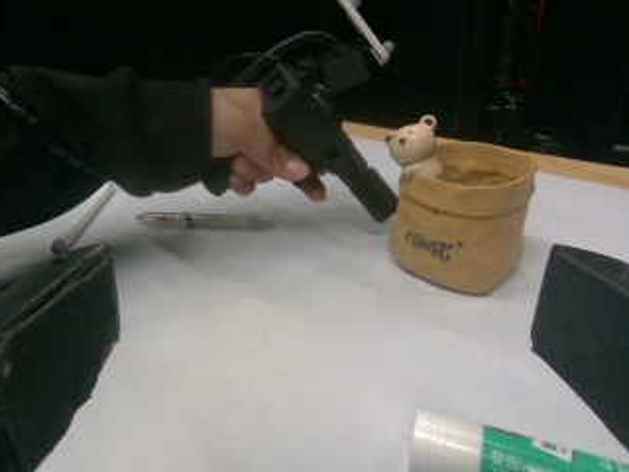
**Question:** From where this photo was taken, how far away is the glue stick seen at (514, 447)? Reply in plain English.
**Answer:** From the viewpoint of this photo, the glue stick seen at (514, 447) is 164 millimetres away.

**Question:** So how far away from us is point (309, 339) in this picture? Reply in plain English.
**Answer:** The image puts point (309, 339) at a depth of 258 millimetres.

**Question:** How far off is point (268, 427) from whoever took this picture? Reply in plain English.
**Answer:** Point (268, 427) has a depth from the camera of 208 millimetres.

